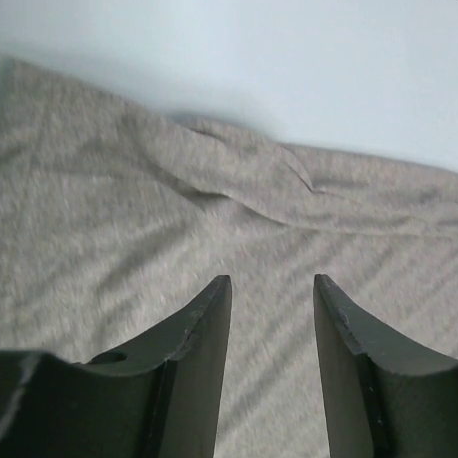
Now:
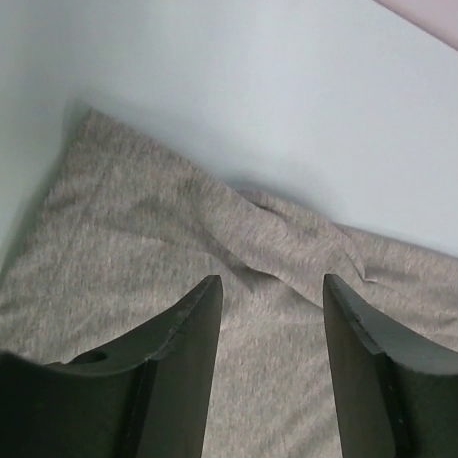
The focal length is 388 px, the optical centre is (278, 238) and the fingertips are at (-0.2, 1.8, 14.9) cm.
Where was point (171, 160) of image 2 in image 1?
[103, 99]
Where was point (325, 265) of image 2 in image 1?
[272, 180]
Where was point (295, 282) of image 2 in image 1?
[244, 198]
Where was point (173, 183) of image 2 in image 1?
[111, 122]
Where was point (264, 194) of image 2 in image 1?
[199, 119]
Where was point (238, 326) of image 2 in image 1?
[198, 245]
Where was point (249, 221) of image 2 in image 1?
[189, 146]
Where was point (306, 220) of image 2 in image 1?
[244, 139]
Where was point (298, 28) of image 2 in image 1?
out of view
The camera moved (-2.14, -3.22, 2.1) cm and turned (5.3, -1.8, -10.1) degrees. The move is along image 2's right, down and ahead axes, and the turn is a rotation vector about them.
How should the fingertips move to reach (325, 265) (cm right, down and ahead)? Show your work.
Same point in image 1: (272, 180)
Lens distortion: small
With the camera's turn undone = (272, 180) rotated by (-5.3, 1.8, 10.1) degrees = (291, 217)
Shift in y = 217 - 265 = -48 px
Pixels from centre = 217 - 238 = -21 px
Depth = (focal length · move down - pixels from centre · move ahead) / shift = (388 · (-3.22) - (-21) · 2.1) / (-48) = (-1249.36 - (-44.1)) / (-48) = -1205.26 / (-48) = 25.1 cm
Right of the camera = (x - centre x) · depth / focal length = (325 - 278) · 25.1 / 388 = 3.0 cm
Down from the camera = (y - centre y) · depth / focal length = (265 - 238) · 25.1 / 388 = 1.7 cm
From the fingertips = (right, down, depth) - fingertips = (3.0, 1.7, 25.1) - (-0.2, 1.8, 14.9) = (3.2, -0.1, 10.2) cm
Would the fingertips close on that exact spot? no
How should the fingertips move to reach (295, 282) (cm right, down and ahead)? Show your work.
Same point in image 1: (244, 198)
Lens distortion: small
With the camera's turn undone = (244, 198) rotated by (-5.3, 1.8, 10.1) degrees = (261, 230)
Shift in y = 230 - 282 = -52 px
Pixels from centre = 230 - 238 = -8 px
Depth = (focal length · move down - pixels from centre · move ahead) / shift = (388 · (-3.22) - (-8) · 2.1) / (-52) = (-1249.36 - (-16.8)) / (-52) = -1232.56 / (-52) = 23.7 cm
Right of the camera = (x - centre x) · depth / focal length = (295 - 278) · 23.7 / 388 = 1.0 cm
Down from the camera = (y - centre y) · depth / focal length = (282 - 238) · 23.7 / 388 = 2.7 cm
From the fingertips = (right, down, depth) - fingertips = (1.0, 2.7, 23.7) - (-0.2, 1.8, 14.9) = (1.2, 0.9, 8.8) cm
Would the fingertips close on that exact spot? no
